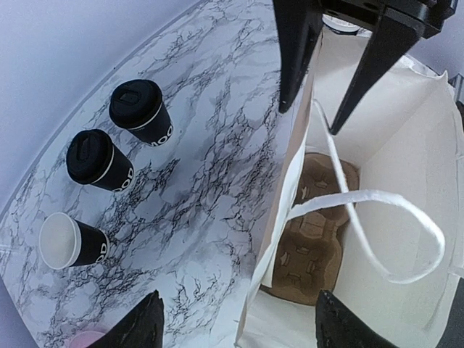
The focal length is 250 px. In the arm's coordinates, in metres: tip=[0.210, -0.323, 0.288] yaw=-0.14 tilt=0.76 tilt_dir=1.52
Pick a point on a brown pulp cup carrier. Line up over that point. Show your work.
Brown pulp cup carrier: pixel (308, 259)
Where the gripper would land: (255, 272)
Gap right in the image ~ 0.081 m
Gap up in the image ~ 0.017 m
Image right, in the arm's axes = (cos(yaw), sin(yaw)) = (cos(-0.14), sin(-0.14)) = (0.990, -0.140)
Image up, in the arm's axes = (-sin(yaw), cos(yaw)) = (0.140, 0.990)
Move = gap right * image right + gap up * image up = 0.081 * (0.990, -0.140) + 0.017 * (0.140, 0.990) = (0.083, 0.005) m
Goal = tip + move = (0.210, -0.323) + (0.083, 0.005) = (0.293, -0.318) m
Length of the move = sqrt(0.083**2 + 0.005**2) = 0.083 m
Lined up before moving (within 0.02 m)? 0.083 >= 0.02, so no
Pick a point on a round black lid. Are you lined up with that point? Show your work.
Round black lid: pixel (138, 98)
Where the gripper would land: (255, 272)
Gap right in the image ~ -0.161 m
Gap up in the image ~ 0.244 m
Image right, in the arm's axes = (cos(yaw), sin(yaw)) = (cos(-0.14), sin(-0.14)) = (0.990, -0.140)
Image up, in the arm's axes = (-sin(yaw), cos(yaw)) = (0.140, 0.990)
Move = gap right * image right + gap up * image up = -0.161 * (0.990, -0.140) + 0.244 * (0.140, 0.990) = (-0.125, 0.264) m
Goal = tip + move = (0.210, -0.323) + (-0.125, 0.264) = (0.085, -0.059) m
Length of the move = sqrt((-0.125)**2 + 0.264**2) = 0.292 m
Lined up (within 0.02 m)? 0.292 >= 0.02, so no
